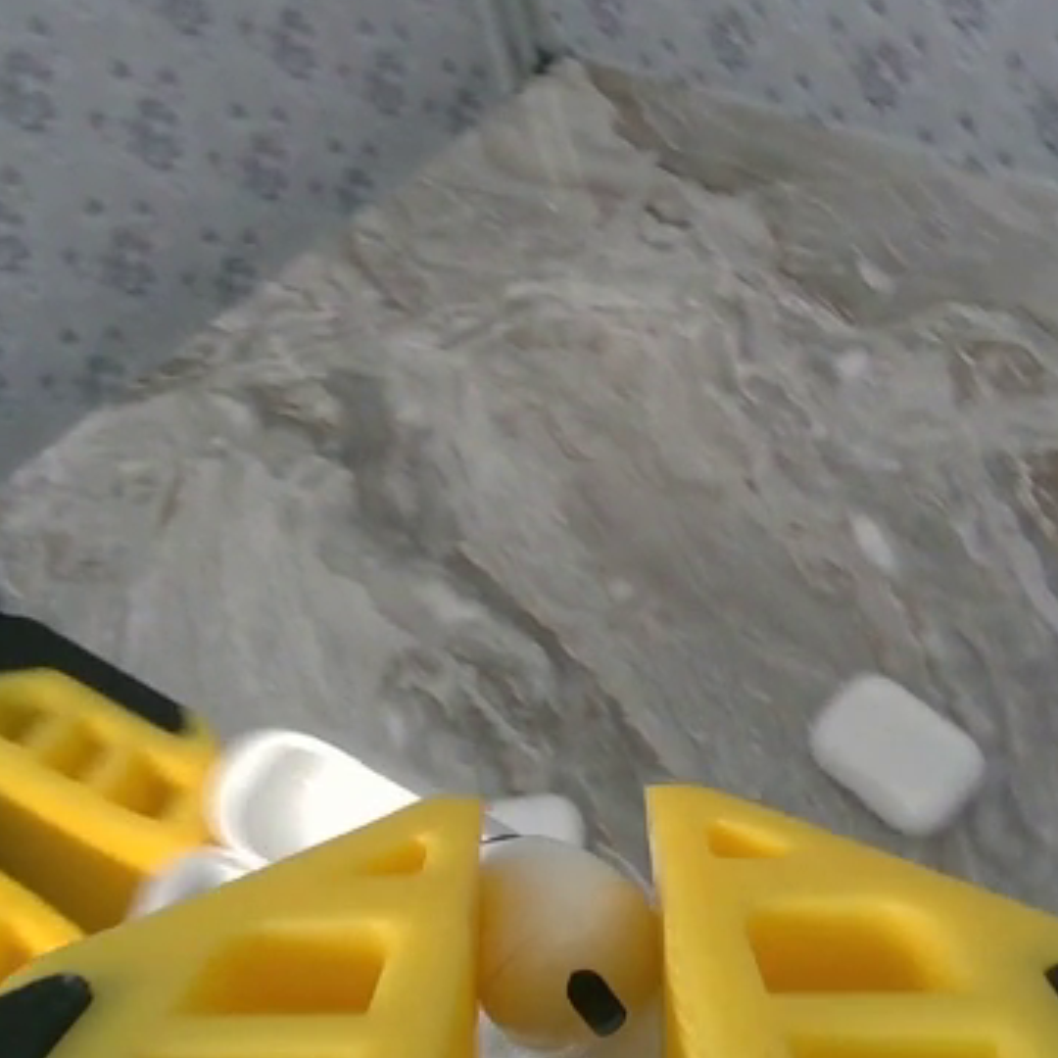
Q1. Which has the larger depth value, the closed white case or the white stemmed earbud?
A1. the closed white case

Q2. The closed white case less wide than 0.99 inches?
A2. no

